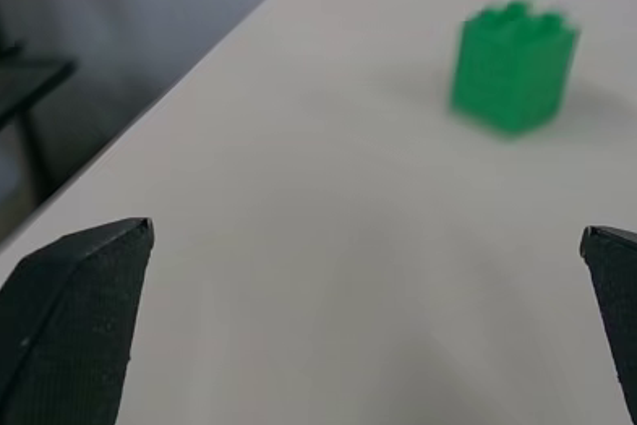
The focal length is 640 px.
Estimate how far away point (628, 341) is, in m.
0.09
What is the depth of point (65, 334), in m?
0.07
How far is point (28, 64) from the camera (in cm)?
72.8
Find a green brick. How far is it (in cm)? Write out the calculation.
Position in the image: (513, 70)
Opposite edges: (495, 130), (528, 1)
Span in pixels = √((528 - 495)² + (130 - 1)²) = 133 px
True span ≈ 5.7 cm
Depth = focal length × true span / span in pixels = 640 × 5.7 / 133 = 27.4 cm
